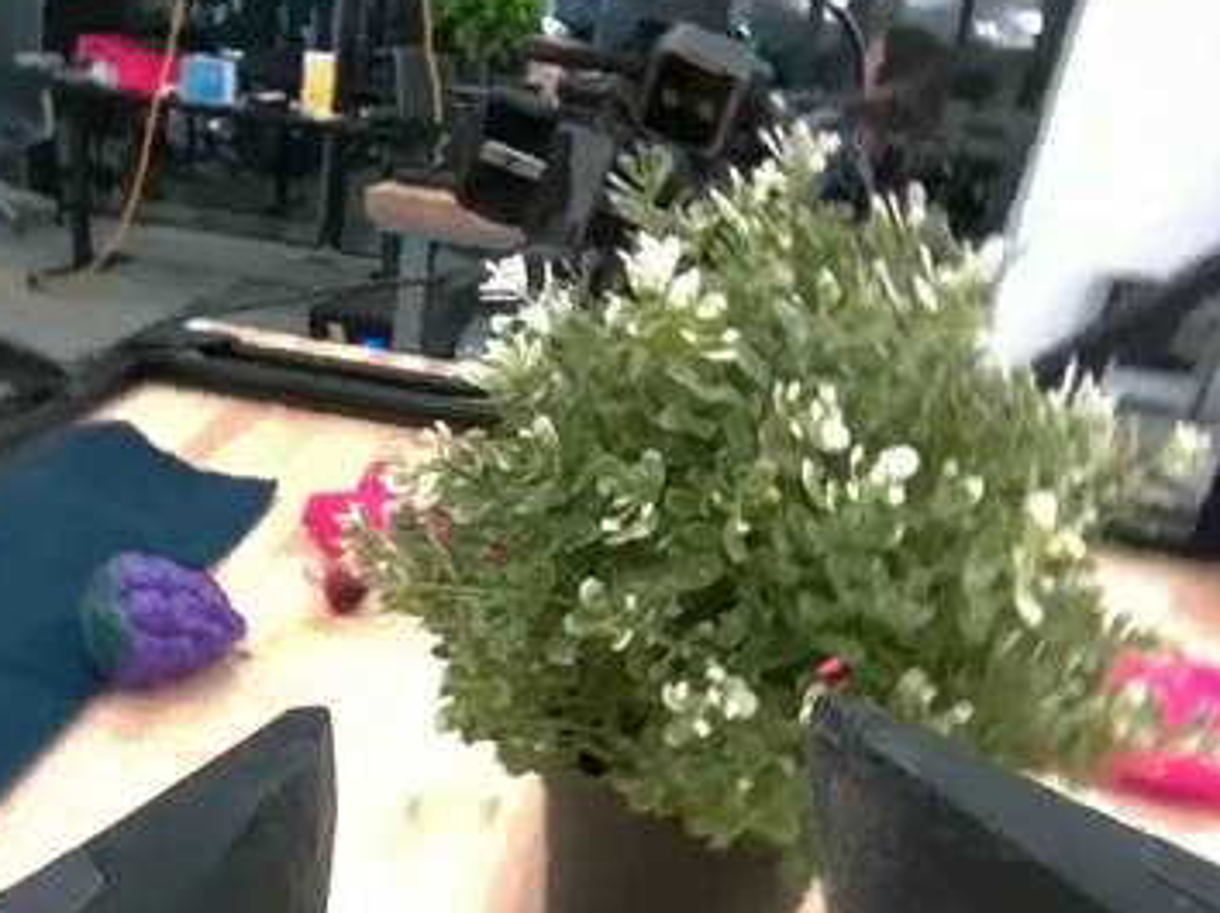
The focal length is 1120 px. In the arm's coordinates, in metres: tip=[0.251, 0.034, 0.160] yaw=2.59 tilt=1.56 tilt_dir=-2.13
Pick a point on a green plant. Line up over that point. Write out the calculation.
Green plant: pixel (777, 504)
Spot straight below the gripper: below the picture
Gap right in the picture: about 0.050 m
Gap up in the picture: about 0.106 m
Picture right, in the arm's axes = (cos(yaw), sin(yaw)) = (cos(2.59), sin(2.59)) = (-0.852, 0.524)
Picture up, in the arm's axes = (-sin(yaw), cos(yaw)) = (-0.524, -0.852)
Move = gap right * picture right + gap up * picture up = 0.050 * (-0.852, 0.524) + 0.106 * (-0.524, -0.852) = (-0.098, -0.064) m
New position = tip + move = (0.251, 0.034) + (-0.098, -0.064) = (0.153, -0.030) m
Length of the move = sqrt((-0.098)^2 + (-0.064)^2) = 0.117 m
Lined up already (within 0.02 m)? 0.117 >= 0.02, so no
